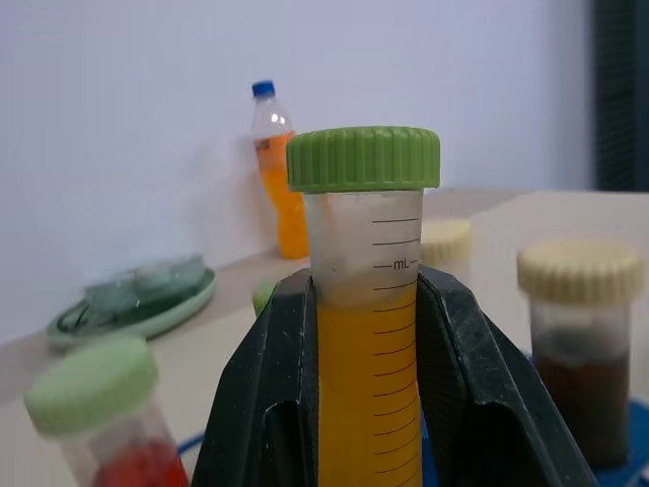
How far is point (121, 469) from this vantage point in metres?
0.128

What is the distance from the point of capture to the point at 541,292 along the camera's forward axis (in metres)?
0.132

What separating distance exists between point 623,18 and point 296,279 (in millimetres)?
1330

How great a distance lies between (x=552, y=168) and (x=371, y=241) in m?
1.085

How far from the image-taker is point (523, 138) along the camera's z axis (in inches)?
36.43

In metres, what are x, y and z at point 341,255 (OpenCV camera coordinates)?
(0.003, 0.002, 0.084)

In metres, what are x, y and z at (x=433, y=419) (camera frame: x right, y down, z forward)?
(0.020, 0.033, 0.076)

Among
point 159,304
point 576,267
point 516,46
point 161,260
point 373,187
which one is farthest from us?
point 516,46

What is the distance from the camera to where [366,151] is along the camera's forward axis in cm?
7.5

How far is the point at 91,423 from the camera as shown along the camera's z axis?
4.63 inches

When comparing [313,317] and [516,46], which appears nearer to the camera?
[313,317]

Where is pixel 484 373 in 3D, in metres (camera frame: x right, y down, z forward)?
(0.024, 0.020, 0.061)

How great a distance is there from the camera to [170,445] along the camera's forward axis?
143 millimetres

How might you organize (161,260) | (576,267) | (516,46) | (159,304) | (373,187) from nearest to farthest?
1. (373,187)
2. (576,267)
3. (159,304)
4. (161,260)
5. (516,46)

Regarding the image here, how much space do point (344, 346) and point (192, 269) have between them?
16.82 inches

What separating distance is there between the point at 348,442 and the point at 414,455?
1.8 centimetres

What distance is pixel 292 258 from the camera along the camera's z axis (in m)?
0.593

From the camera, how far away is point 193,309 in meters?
0.455

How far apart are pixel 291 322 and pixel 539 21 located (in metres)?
1.081

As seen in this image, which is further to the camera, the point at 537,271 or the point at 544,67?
the point at 544,67

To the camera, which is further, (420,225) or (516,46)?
(516,46)

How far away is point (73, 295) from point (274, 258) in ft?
0.909

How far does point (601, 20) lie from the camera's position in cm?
98.1
